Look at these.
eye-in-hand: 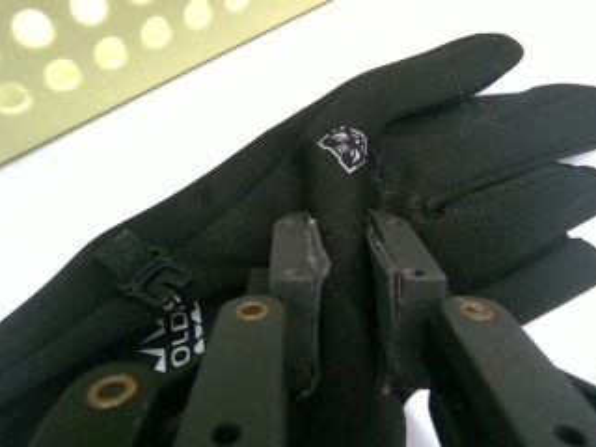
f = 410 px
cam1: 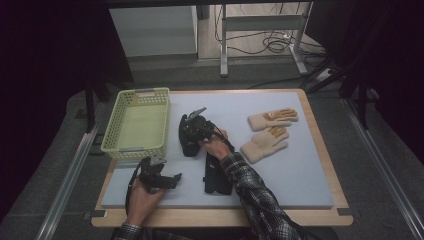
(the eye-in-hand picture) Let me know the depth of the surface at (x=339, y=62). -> ~0.146 m
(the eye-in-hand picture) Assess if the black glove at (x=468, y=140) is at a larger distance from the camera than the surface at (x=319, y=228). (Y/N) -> Y
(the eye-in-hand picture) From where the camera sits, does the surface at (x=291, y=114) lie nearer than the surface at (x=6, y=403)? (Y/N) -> N
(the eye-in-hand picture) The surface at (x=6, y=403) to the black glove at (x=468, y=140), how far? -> ~0.131 m
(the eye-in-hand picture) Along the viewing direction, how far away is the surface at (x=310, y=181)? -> ~0.104 m
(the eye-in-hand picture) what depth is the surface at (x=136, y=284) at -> ~0.088 m
